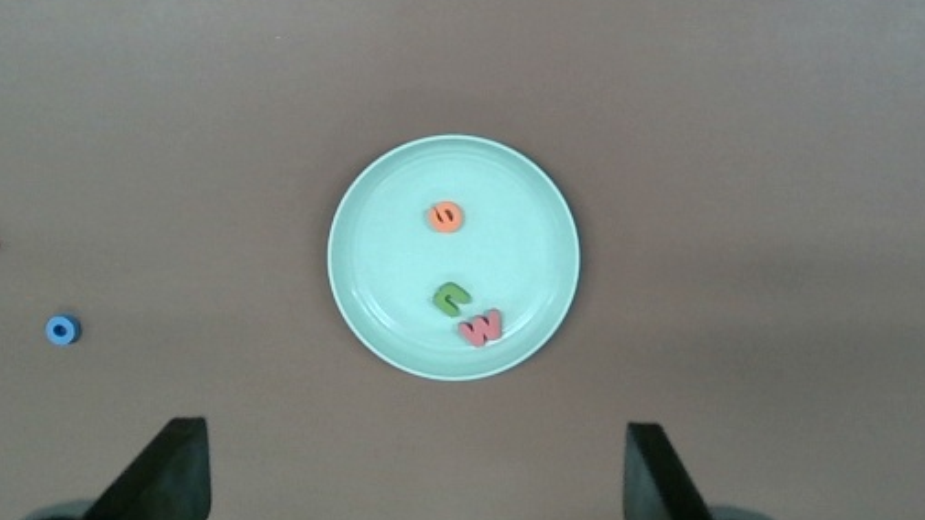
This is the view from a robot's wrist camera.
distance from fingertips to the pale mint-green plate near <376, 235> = 41.5 cm
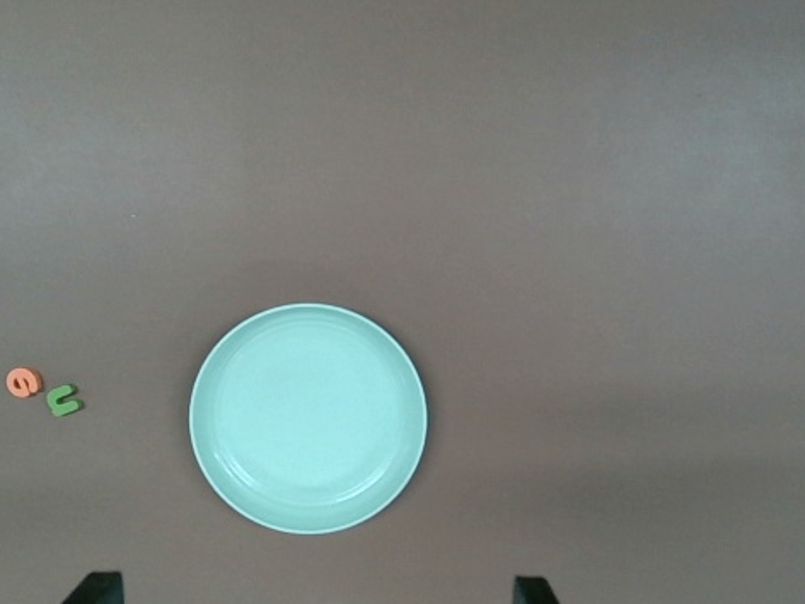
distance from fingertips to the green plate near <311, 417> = 41.0 cm
